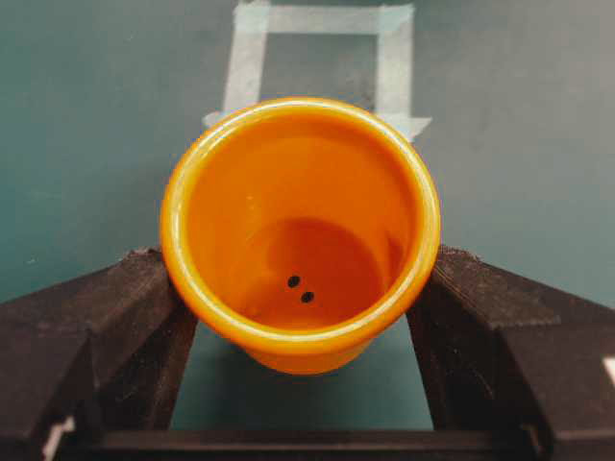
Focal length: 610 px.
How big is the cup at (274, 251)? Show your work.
Actual span ~ 5.7 cm
Edge pixels: (205, 321), (395, 131)
Apparent span = sqrt((395 - 205)**2 + (321 - 131)**2) = 269 px
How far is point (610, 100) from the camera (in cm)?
19.8
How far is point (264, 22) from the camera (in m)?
0.220
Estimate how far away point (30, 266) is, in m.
0.185
